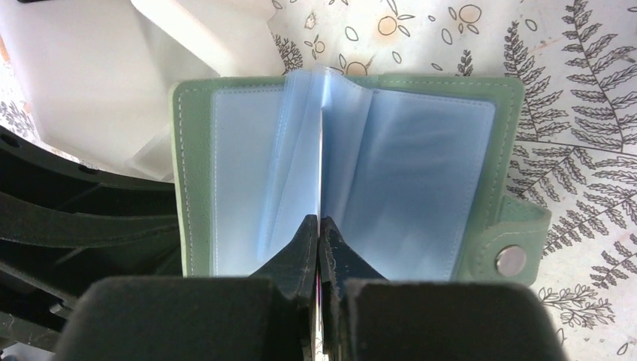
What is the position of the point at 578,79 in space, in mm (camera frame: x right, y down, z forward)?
(90, -37, 113)

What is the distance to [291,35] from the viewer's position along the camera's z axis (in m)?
0.169

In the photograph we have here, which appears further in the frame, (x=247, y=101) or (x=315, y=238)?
(x=247, y=101)

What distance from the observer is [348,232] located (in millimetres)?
158

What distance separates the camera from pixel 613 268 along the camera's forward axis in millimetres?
118

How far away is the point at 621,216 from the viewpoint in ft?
0.373

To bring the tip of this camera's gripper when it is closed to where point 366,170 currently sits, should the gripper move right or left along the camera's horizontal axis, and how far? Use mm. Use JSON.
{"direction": "right", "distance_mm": 21}

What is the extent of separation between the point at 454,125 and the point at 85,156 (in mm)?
215

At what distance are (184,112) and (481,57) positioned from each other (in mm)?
121

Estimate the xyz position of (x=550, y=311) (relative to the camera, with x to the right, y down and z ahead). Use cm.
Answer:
(9.3, 5.2, 13.1)

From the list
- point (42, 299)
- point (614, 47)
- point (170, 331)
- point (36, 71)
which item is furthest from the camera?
point (36, 71)

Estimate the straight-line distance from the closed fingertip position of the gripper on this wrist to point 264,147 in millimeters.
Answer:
44

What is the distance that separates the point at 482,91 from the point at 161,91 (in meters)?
0.207

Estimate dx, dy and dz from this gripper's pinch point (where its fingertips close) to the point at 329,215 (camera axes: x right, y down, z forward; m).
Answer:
(0.004, -0.004, 0.002)

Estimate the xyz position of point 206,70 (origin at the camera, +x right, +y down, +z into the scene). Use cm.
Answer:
(-7.3, -7.2, 20.5)

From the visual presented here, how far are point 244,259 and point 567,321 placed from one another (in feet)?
0.474

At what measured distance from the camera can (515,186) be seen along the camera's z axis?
129 mm

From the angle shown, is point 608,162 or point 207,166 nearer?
point 608,162

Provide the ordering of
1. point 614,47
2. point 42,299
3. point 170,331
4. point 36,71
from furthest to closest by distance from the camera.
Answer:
point 36,71 → point 42,299 → point 614,47 → point 170,331

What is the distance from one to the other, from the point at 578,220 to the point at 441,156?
55 millimetres

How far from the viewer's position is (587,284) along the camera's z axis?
0.402ft

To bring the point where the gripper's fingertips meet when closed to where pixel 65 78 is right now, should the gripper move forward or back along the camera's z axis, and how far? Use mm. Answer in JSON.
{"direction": "forward", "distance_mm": 47}

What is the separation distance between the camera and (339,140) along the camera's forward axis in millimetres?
147

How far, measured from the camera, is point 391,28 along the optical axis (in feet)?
0.467

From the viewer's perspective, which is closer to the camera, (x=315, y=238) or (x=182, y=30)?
(x=315, y=238)

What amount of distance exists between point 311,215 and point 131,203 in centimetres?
10.3

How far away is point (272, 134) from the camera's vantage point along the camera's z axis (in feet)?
0.494
